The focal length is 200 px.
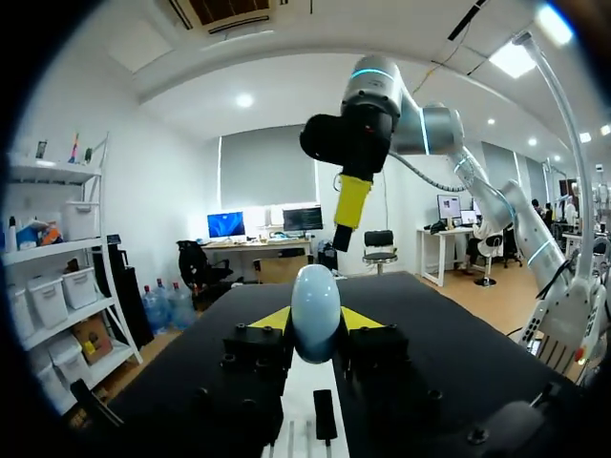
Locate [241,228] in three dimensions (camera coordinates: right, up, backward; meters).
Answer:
(-1.084, 0.065, -2.812)

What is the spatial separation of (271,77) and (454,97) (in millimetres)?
2277

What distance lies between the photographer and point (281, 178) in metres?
2.987

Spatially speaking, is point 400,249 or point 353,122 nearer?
point 353,122

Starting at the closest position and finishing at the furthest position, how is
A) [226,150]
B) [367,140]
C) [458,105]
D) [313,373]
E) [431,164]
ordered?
1. [367,140]
2. [313,373]
3. [458,105]
4. [431,164]
5. [226,150]

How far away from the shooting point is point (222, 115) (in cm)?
222.1

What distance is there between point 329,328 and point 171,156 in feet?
9.661

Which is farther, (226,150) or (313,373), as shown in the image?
(226,150)

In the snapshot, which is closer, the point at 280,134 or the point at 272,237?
the point at 272,237

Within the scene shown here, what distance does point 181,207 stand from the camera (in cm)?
235.7

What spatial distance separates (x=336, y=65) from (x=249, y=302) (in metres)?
2.135

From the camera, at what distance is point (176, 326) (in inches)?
58.38

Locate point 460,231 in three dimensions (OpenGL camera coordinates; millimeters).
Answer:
(1810, 20, -2031)

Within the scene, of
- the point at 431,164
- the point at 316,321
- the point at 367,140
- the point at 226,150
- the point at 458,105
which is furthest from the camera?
the point at 226,150

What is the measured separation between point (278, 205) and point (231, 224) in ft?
2.523

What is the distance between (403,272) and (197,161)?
10.708 feet

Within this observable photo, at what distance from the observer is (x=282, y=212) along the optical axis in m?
2.797

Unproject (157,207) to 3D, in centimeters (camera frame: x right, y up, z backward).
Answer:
(-187.8, 30.2, -183.6)

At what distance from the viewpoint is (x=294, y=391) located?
21.1 cm

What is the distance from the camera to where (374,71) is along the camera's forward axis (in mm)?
235

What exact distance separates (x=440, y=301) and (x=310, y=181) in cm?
275.1

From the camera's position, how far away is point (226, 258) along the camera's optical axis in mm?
2880

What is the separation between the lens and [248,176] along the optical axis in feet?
9.825
